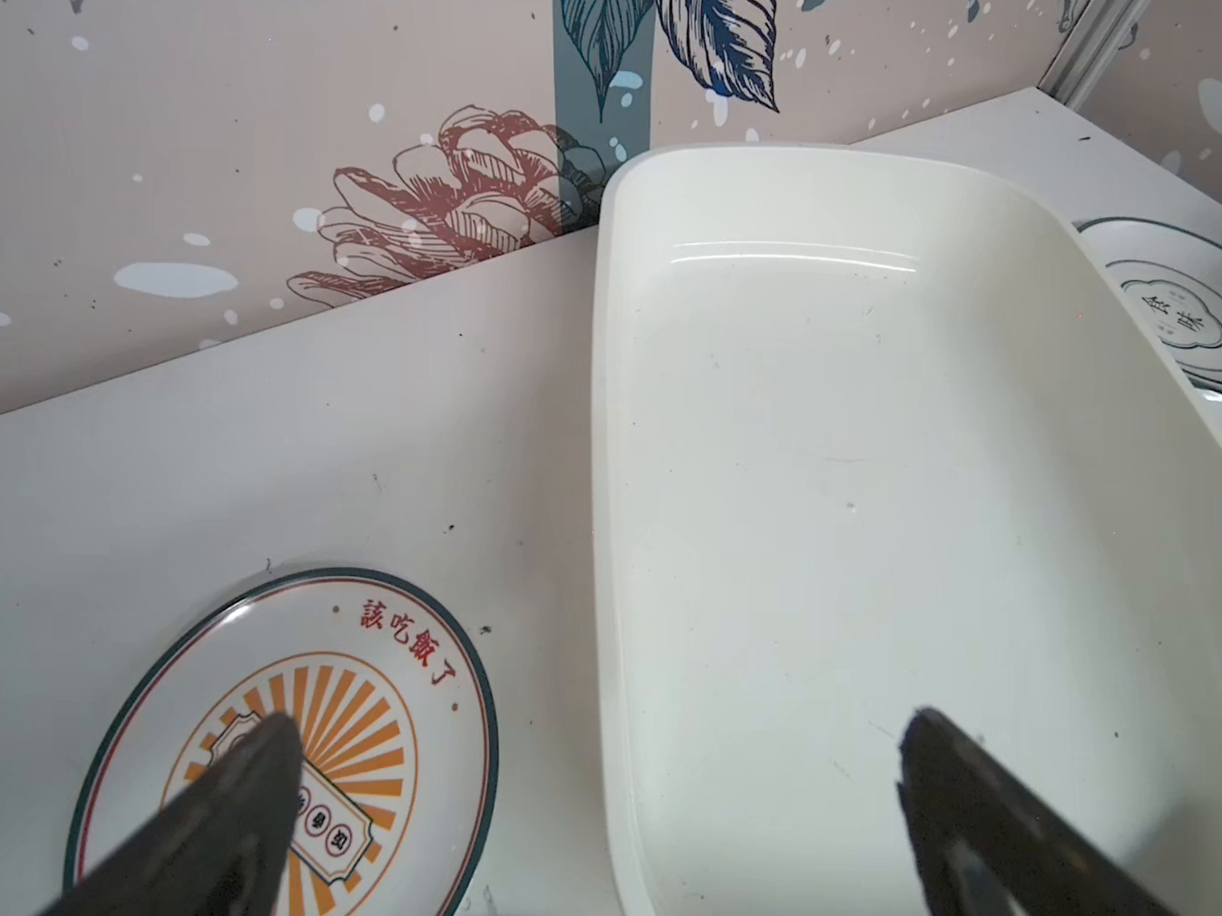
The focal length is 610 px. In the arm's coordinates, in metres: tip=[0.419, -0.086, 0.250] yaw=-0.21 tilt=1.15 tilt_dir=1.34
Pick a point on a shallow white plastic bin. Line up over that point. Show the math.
Shallow white plastic bin: at (845, 472)
Going straight down, the gripper lands at: (574, 865)
Gap right in the image ≈ 0.170 m
Gap up in the image ≈ 0.189 m
Image right, in the arm's axes = (cos(yaw), sin(yaw)) = (cos(-0.21), sin(-0.21)) = (0.978, -0.208)
Image up, in the arm's axes = (-sin(yaw), cos(yaw)) = (0.208, 0.978)
Move = gap right · image right + gap up · image up = 0.170 · (0.978, -0.208) + 0.189 · (0.208, 0.978) = (0.206, 0.149) m
Goal = tip + move = (0.419, -0.086) + (0.206, 0.149) = (0.625, 0.063) m
Distance to move = √(0.206² + 0.149²) = 0.254 m
Lined up before moving (within 0.02 m)? 0.254 ≥ 0.02, so no
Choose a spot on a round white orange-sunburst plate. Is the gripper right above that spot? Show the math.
Round white orange-sunburst plate: at (392, 707)
Going straight down, the gripper lands at: (574, 865)
Gap right in the image ≈ -0.091 m
Gap up in the image ≈ 0.059 m
Image right, in the arm's axes = (cos(yaw), sin(yaw)) = (cos(-0.21), sin(-0.21)) = (0.978, -0.208)
Image up, in the arm's axes = (-sin(yaw), cos(yaw)) = (0.208, 0.978)
Move = gap right · image right + gap up · image up = -0.091 · (0.978, -0.208) + 0.059 · (0.208, 0.978) = (-0.077, 0.077) m
Goal = tip + move = (0.419, -0.086) + (-0.077, 0.077) = (0.342, -0.009) m
Distance to move = √((-0.077)² + 0.077²) = 0.109 m
Lined up (within 0.02 m)? 0.109 ≥ 0.02, so no
